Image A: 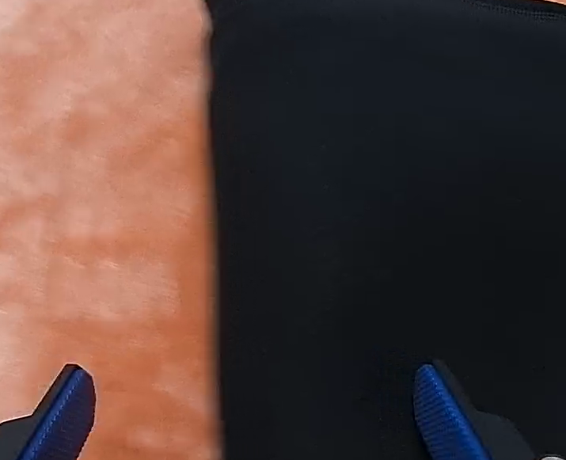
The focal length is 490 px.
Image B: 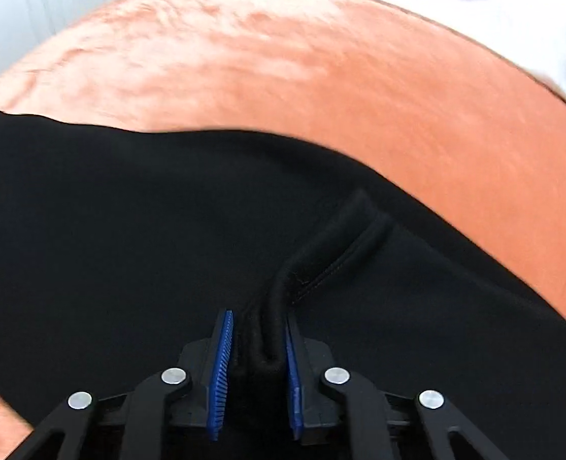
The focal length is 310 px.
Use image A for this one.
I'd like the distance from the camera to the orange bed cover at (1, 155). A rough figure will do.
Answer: 22cm from the camera.
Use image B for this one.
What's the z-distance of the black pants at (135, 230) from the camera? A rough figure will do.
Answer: The depth is 16cm.
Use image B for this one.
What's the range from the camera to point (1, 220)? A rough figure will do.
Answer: 15cm or so.
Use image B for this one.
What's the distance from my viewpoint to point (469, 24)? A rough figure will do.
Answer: I'd say 58cm.
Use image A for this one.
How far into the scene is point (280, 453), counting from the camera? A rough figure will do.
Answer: Close to 11cm.
